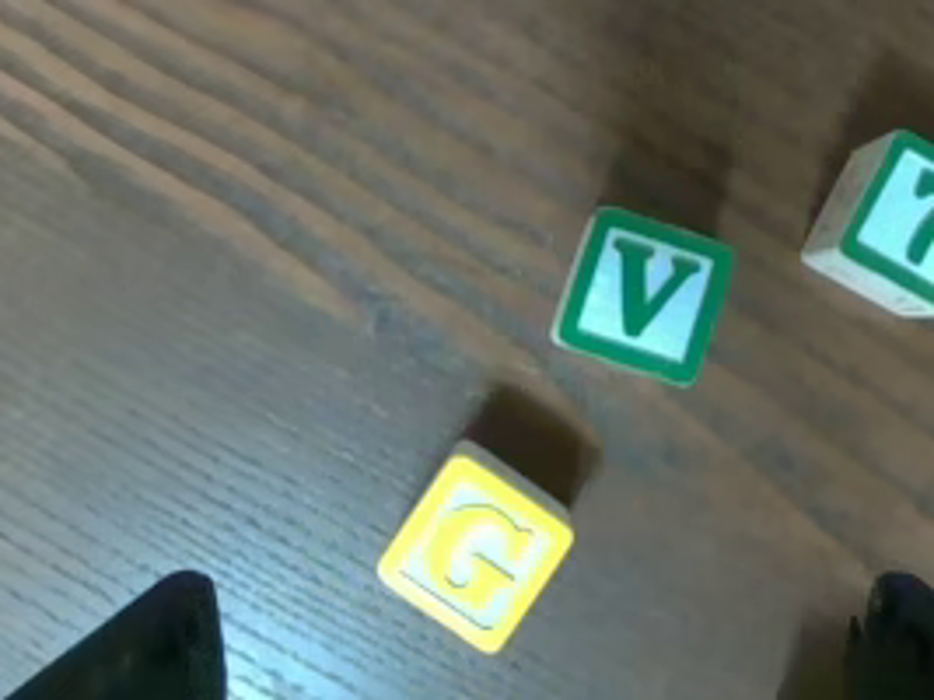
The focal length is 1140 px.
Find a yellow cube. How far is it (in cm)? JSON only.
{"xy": [487, 537], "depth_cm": 22.9}
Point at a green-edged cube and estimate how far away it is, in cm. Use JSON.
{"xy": [648, 274], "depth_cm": 23.3}
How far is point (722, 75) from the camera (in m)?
0.267
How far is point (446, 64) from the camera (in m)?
0.266
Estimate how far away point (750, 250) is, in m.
0.264
